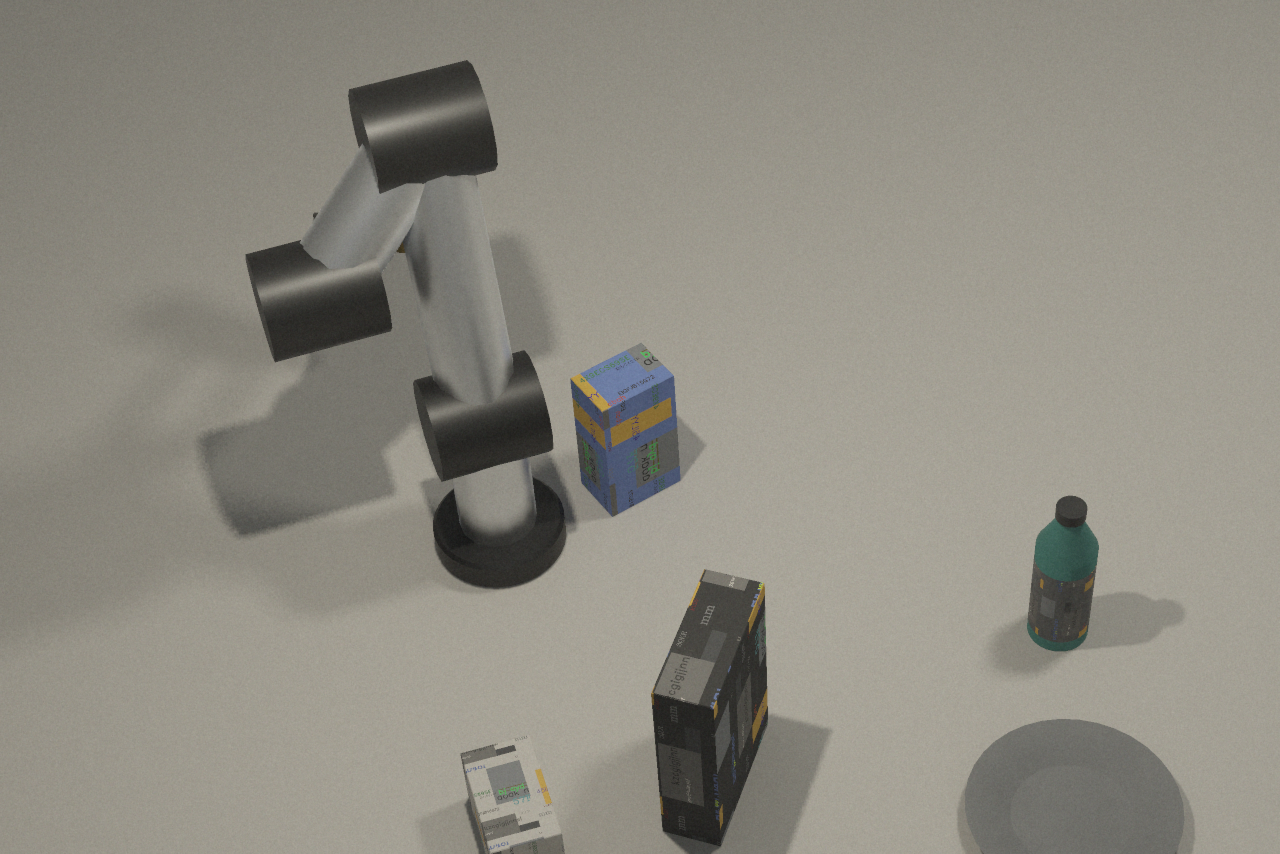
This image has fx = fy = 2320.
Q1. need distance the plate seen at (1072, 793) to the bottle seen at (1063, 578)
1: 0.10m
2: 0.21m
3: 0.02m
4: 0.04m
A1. 2

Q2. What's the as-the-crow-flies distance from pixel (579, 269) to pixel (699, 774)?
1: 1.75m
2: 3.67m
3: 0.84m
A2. 3

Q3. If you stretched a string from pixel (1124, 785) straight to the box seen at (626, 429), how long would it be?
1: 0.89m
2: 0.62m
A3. 2

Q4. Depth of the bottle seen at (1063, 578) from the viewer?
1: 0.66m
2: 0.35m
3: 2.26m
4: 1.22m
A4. 3

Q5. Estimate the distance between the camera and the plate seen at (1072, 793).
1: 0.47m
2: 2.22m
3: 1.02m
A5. 2

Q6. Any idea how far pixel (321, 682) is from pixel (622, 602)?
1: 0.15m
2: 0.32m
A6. 2

